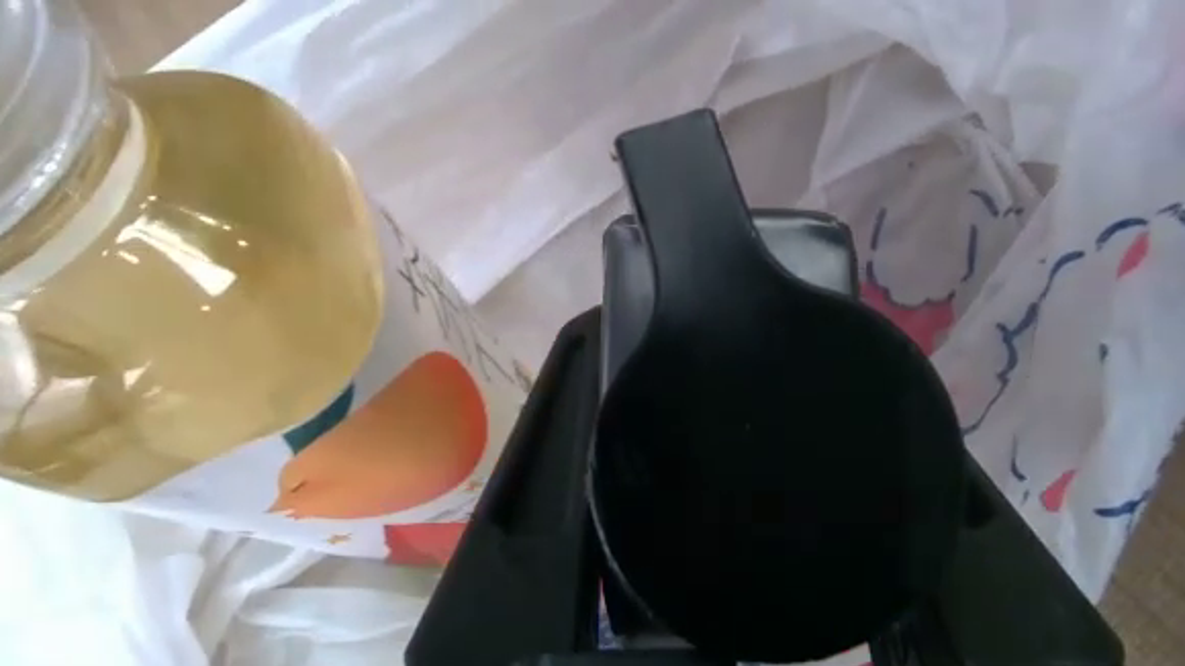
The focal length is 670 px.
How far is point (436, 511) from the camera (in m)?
0.149
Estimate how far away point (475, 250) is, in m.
0.225
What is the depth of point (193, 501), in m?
0.107
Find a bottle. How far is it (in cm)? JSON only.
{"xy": [215, 334], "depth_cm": 9.3}
